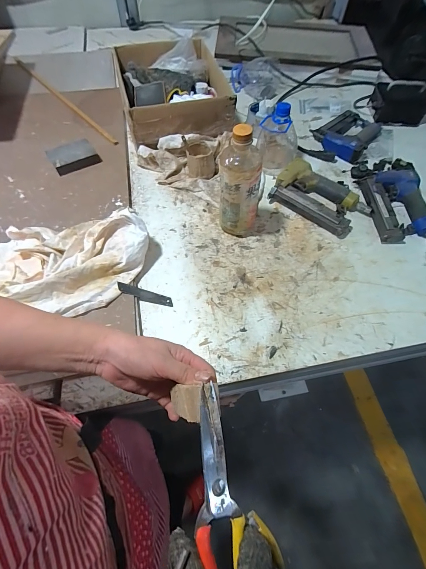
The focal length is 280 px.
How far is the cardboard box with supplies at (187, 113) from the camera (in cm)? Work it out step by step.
Edge pixels: (122, 101), (228, 81)
Real size: about 27.5 cm
Apparent size = sqrt((228 - 122)^2 + (101 - 81)^2) = 108 px
Depth = focal length * real size / apparent size = 280 * 27.5 / 108 = 71.3 cm
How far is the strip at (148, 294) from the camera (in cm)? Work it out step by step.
Edge pixels: (118, 286), (173, 305)
Real size: about 10.0 cm
Apparent size = sqrt((173 - 118)^2 + (305 - 286)^2) = 58 px
Depth = focal length * real size / apparent size = 280 * 10.0 / 58 = 48.3 cm
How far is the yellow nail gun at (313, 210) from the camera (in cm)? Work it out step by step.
Edge pixels: (287, 165), (370, 215)
Real size: about 21.0 cm
Apparent size = sqrt((370 - 287)^2 + (215 - 165)^2) = 97 px
Depth = focal length * real size / apparent size = 280 * 21.0 / 97 = 60.6 cm
